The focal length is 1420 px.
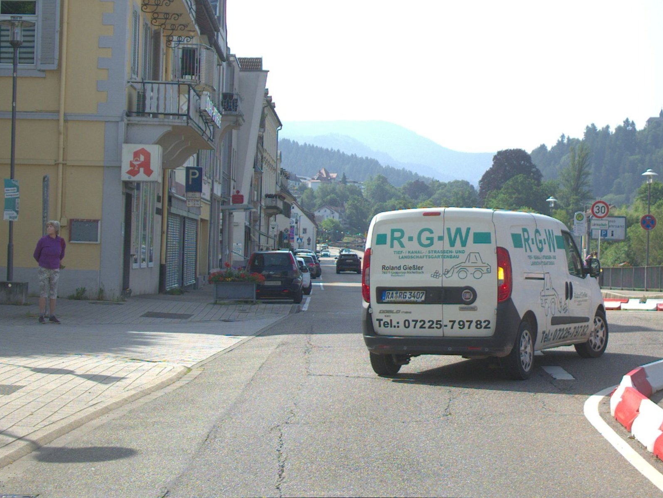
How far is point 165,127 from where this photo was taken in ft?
105

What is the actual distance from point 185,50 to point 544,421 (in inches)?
1242

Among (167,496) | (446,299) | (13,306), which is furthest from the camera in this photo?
(13,306)

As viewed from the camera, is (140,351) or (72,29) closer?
(140,351)

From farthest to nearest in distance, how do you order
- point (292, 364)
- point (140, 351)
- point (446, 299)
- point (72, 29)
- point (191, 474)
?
1. point (72, 29)
2. point (140, 351)
3. point (292, 364)
4. point (446, 299)
5. point (191, 474)

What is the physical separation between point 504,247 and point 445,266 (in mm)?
653

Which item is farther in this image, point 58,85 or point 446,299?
point 58,85

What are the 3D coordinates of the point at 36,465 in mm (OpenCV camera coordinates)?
(-2026, 1475, 9759)

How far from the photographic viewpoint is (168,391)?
1440cm

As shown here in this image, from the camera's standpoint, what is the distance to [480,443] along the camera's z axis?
10.6 meters

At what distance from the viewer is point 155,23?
34.3m

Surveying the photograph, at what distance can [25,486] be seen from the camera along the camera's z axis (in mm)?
8855

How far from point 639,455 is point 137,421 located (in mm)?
4336

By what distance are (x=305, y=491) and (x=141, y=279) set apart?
2504 centimetres

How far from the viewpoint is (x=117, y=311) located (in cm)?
2755

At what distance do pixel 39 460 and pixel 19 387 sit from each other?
13.6 ft

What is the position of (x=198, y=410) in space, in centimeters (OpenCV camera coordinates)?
(-119, 144, 1274)

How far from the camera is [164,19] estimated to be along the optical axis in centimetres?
3611

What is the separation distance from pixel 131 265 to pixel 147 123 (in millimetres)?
3224

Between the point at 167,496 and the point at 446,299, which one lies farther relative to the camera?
the point at 446,299

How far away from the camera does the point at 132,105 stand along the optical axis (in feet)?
103

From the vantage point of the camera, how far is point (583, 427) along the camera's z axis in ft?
37.9

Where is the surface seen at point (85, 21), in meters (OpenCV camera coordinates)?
(-5.47, -5.00, 31.56)
